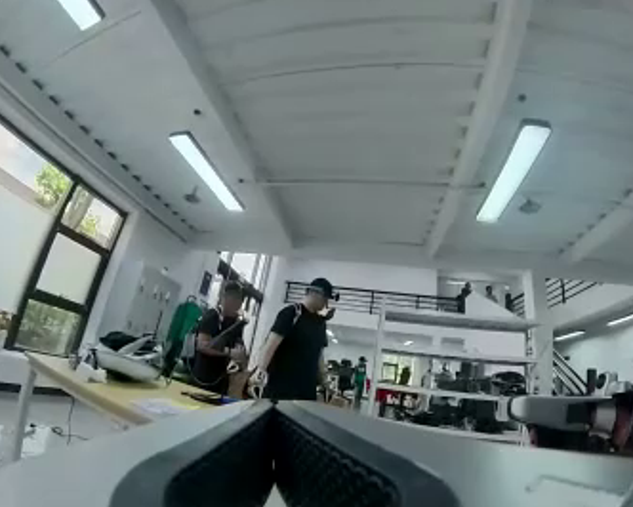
Where along the depth axis is pixel (94,90), counting from the camera?
a. 0.6 m
b. 1.0 m
c. 1.9 m
d. 0.3 m
=> c. 1.9 m
Distance of pixel (422,113) from the lens?
a. 1.1 m
b. 2.0 m
c. 3.6 m
d. 0.6 m
=> b. 2.0 m
I'd like to know how much farther pixel (513,361) is than pixel (481,121) from where the camera is.
a. 0.6 m
b. 1.1 m
=> b. 1.1 m
How far away from the viewer does pixel (130,279) sit?
a. 5.2 m
b. 3.1 m
c. 1.8 m
=> b. 3.1 m
I want to know how far pixel (275,50) is from the camera.
a. 0.7 m
b. 7.8 m
c. 1.6 m
d. 3.6 m
=> c. 1.6 m
I'd like the distance from the camera to pixel (193,166).
a. 1.6 m
b. 2.3 m
c. 3.4 m
d. 1.1 m
=> b. 2.3 m
For the log: distance between pixel (193,166) and pixel (422,113)?
a. 1.0 m
b. 1.9 m
c. 0.5 m
d. 0.2 m
=> b. 1.9 m
dist pixel (275,50) to pixel (94,90)?
a. 0.9 m
b. 0.5 m
c. 1.7 m
=> c. 1.7 m
